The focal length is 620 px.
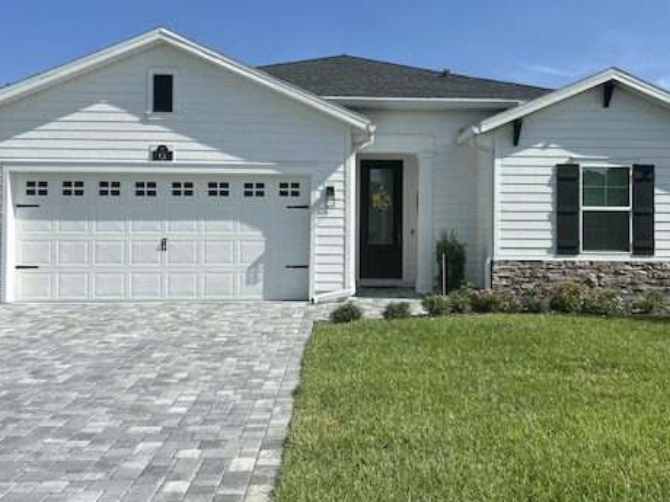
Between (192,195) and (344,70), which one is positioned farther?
(344,70)

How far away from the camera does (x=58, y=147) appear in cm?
1063

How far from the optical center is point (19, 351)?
24.1 ft

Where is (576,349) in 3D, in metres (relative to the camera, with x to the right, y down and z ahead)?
(2.62, 1.07, 6.73)

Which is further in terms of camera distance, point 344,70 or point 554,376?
point 344,70

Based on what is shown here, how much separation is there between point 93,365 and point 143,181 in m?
4.83

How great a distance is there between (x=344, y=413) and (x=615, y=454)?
188 cm

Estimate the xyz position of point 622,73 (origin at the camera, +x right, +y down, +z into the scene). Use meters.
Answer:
(5.00, -3.09, 10.49)

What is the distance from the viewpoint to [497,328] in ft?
26.0

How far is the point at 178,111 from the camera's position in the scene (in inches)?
419

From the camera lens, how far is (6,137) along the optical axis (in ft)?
34.8

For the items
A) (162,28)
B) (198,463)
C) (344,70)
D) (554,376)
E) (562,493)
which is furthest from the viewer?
(344,70)

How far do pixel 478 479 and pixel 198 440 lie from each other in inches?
78.2

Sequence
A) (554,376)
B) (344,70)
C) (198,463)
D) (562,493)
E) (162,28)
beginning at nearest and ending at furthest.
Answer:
(562,493), (198,463), (554,376), (162,28), (344,70)

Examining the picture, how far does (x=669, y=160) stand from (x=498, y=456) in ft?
29.9

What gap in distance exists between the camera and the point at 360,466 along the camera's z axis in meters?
3.73

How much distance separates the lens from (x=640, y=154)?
35.6 feet

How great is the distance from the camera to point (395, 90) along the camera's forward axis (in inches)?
478

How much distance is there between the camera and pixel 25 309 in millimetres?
10303

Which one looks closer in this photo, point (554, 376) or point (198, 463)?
point (198, 463)

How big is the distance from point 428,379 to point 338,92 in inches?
307

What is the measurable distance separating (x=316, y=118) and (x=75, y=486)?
7912 mm

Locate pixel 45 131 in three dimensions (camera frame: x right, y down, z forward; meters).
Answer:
(-4.83, -2.01, 10.61)
